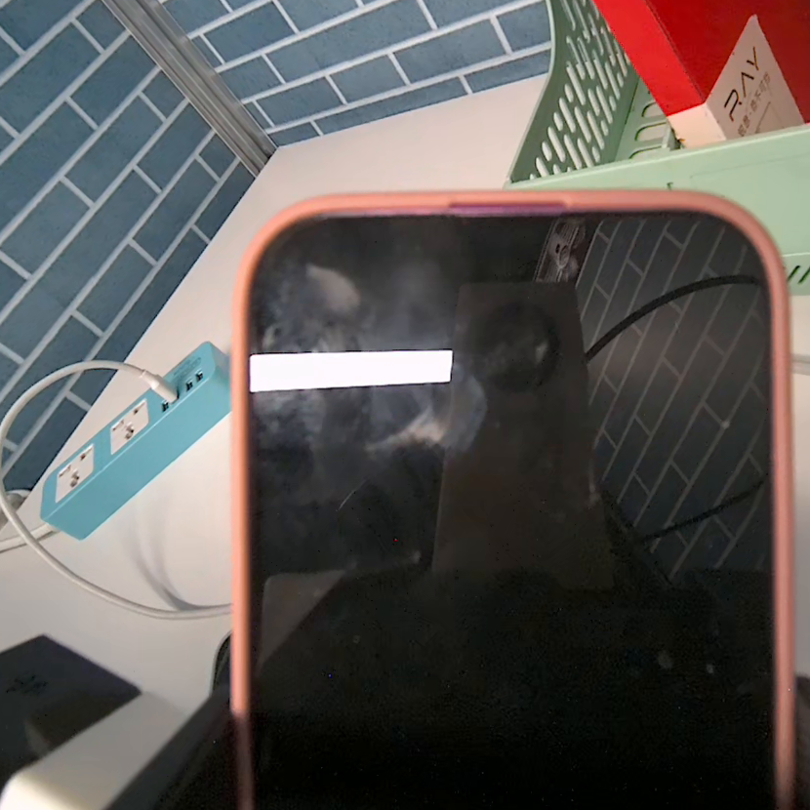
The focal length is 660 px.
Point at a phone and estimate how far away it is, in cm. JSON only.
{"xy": [515, 386], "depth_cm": 8.0}
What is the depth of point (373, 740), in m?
0.080
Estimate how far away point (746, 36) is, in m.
0.291
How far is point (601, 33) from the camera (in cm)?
43.0
